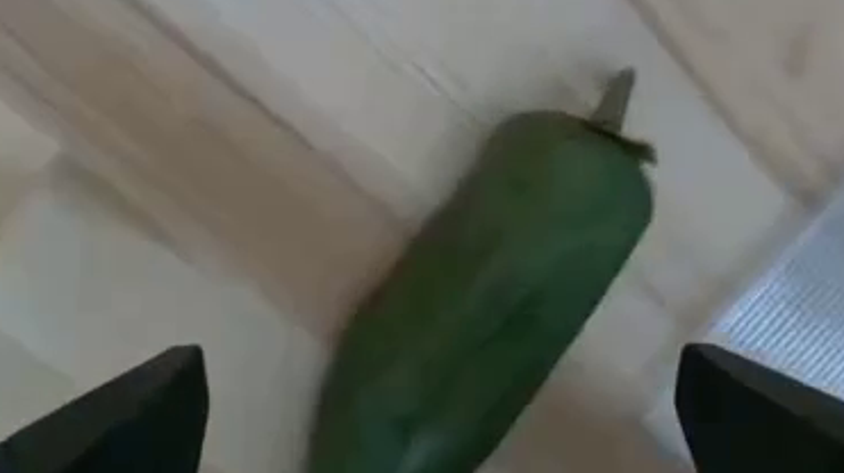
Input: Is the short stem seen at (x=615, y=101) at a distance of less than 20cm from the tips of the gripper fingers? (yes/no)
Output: yes
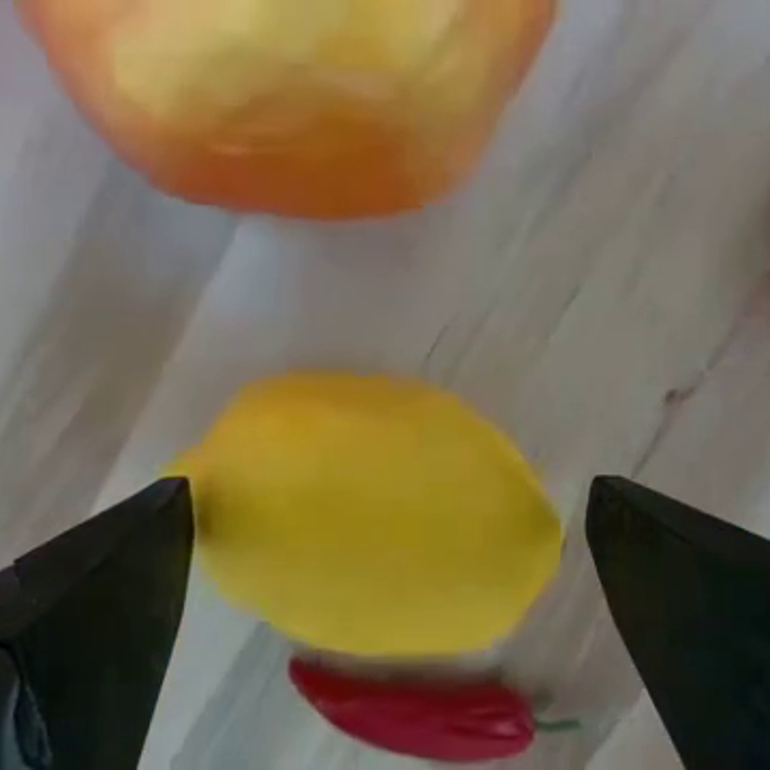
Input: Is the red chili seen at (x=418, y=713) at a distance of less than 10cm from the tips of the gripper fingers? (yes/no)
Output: yes
